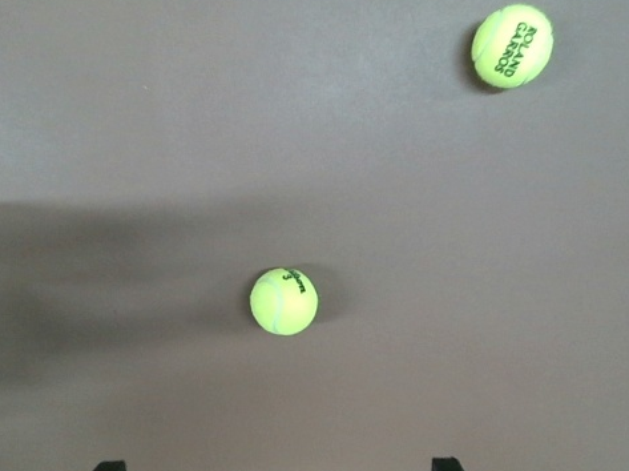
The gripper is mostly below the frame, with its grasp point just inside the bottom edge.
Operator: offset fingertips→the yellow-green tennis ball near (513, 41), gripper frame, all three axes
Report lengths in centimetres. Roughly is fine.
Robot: 18 to the right / 23 up / 29 forward
